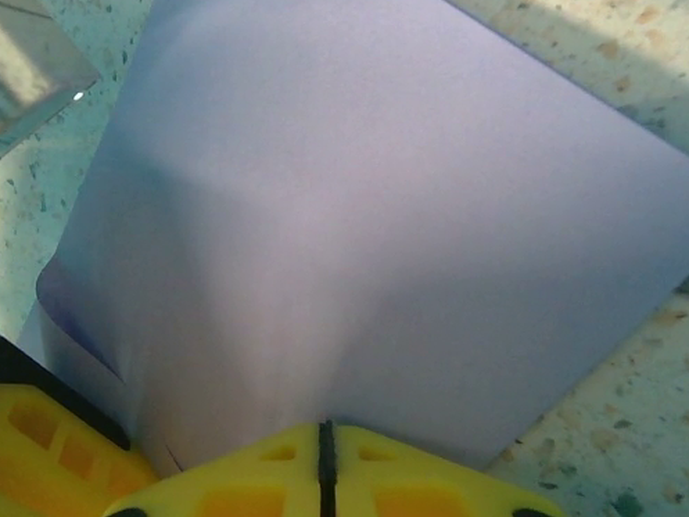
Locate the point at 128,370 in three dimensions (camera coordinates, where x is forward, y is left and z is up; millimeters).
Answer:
(119, 48, -25)

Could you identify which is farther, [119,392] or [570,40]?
[119,392]

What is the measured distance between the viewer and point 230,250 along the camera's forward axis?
0.101 metres

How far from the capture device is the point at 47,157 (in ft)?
0.411

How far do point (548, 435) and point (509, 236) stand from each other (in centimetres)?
2.9

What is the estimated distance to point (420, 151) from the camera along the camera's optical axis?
0.267ft

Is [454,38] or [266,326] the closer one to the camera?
[454,38]

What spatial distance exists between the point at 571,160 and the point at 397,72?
0.028 m

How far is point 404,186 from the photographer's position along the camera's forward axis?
0.273 ft

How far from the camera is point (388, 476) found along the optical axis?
0.235ft

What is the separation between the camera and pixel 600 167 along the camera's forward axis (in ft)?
0.230

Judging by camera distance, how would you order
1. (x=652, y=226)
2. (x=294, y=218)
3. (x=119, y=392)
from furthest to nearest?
(x=119, y=392) → (x=294, y=218) → (x=652, y=226)

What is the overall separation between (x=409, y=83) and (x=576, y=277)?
36mm

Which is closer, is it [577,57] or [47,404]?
[577,57]

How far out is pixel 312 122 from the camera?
90mm

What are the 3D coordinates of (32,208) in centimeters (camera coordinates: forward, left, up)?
(13.0, 7.7, 1.2)

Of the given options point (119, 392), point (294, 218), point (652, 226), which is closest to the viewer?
point (652, 226)

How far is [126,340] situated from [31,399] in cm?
2.2

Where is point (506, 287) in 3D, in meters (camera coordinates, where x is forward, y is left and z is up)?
(0.078, -0.023, -0.004)

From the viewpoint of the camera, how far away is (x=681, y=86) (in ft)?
0.214

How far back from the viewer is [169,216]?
10.8 centimetres

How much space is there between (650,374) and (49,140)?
128 millimetres

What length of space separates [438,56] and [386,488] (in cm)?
6.0
